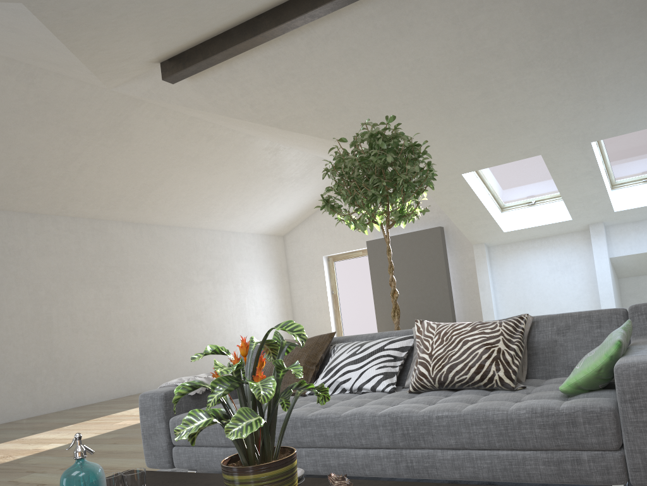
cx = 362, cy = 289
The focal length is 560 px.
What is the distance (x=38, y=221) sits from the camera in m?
7.86

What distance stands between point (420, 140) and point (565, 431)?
550 cm

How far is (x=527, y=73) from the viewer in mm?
5731

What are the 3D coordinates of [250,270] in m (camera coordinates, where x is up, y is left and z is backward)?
(0.39, 2.31, -11.59)

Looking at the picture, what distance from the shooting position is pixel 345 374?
286cm

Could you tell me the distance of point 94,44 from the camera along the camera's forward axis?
4.41m

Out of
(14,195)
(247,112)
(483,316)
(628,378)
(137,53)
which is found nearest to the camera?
(628,378)

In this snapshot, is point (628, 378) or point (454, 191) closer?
point (628, 378)

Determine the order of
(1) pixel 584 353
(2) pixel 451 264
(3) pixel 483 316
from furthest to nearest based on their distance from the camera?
(2) pixel 451 264
(3) pixel 483 316
(1) pixel 584 353

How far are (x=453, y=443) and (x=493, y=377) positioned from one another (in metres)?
0.40

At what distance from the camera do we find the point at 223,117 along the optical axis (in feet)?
22.4

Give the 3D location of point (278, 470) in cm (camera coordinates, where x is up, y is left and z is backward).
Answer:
(-44, 21, -137)

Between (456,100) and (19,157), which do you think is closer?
(456,100)

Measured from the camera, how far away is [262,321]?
461 inches

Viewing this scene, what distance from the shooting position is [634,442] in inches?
69.8

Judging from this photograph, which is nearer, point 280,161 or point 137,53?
point 137,53

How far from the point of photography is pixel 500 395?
223 centimetres

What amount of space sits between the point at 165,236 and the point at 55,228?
196 centimetres

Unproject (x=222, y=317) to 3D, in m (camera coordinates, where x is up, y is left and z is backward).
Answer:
(-0.54, 2.67, -10.72)

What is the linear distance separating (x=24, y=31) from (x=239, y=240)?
7.51m

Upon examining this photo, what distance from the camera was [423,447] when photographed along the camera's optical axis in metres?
2.15

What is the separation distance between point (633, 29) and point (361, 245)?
7207 millimetres

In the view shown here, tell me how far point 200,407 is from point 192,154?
237 inches
